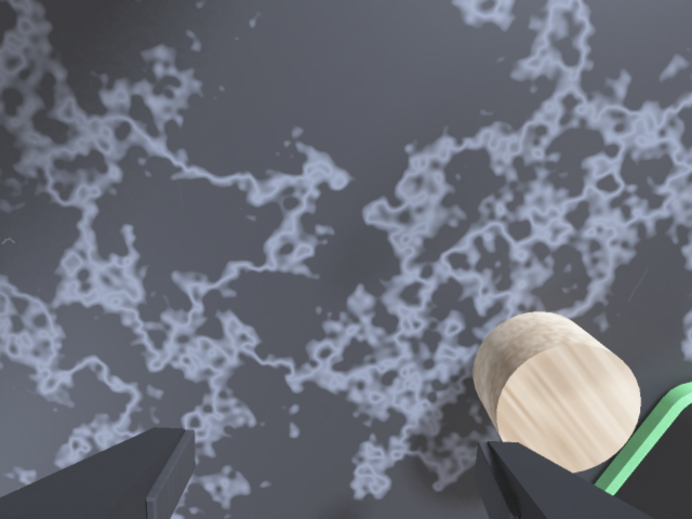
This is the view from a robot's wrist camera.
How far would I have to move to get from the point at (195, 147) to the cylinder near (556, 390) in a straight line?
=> Approx. 12.0 centimetres.
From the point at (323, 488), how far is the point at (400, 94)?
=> Approx. 12.9 centimetres.
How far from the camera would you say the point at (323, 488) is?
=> Approx. 16.9 centimetres.
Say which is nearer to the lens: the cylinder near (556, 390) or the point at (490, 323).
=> The cylinder near (556, 390).
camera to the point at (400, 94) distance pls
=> Approx. 14.0 centimetres.
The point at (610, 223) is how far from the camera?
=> Approx. 14.9 centimetres.
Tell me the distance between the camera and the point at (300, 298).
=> Approx. 15.4 centimetres.
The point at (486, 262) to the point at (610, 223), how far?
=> Approx. 3.8 centimetres.
